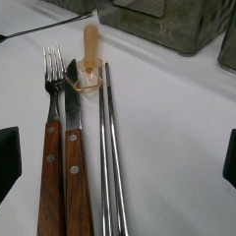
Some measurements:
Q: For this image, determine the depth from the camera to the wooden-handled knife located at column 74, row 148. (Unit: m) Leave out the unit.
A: 0.151
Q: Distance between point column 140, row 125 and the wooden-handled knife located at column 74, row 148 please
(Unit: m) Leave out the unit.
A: 0.055
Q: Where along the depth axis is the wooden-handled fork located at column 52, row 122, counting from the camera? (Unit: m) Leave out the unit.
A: 0.170
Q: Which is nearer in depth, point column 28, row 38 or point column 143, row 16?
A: point column 143, row 16
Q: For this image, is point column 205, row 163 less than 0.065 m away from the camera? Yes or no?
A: no
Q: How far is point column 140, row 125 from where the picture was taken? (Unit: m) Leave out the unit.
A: 0.172
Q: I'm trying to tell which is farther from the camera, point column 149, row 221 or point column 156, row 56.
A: point column 156, row 56
